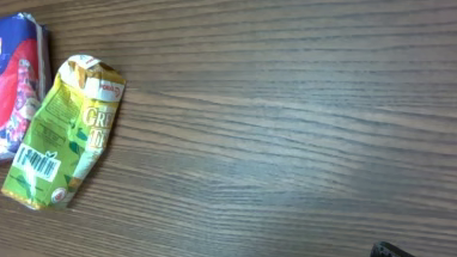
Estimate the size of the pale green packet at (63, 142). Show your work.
True size ≈ 13.2 cm
Edges: (31, 207), (103, 63)
Apparent size = sqrt((103 - 31)^2 + (207 - 63)^2) = 161 px
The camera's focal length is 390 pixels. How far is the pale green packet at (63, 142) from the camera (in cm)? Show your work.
Depth = focal length * true size / apparent size = 390 * 13.2 / 161 = 32.0 cm
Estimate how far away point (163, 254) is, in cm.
33.0
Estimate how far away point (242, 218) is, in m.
0.317
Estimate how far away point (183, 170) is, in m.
0.336
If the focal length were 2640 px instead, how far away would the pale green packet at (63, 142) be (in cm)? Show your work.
Depth = focal length * true size / apparent size = 2640 * 13.2 / 161 = 216.4 cm
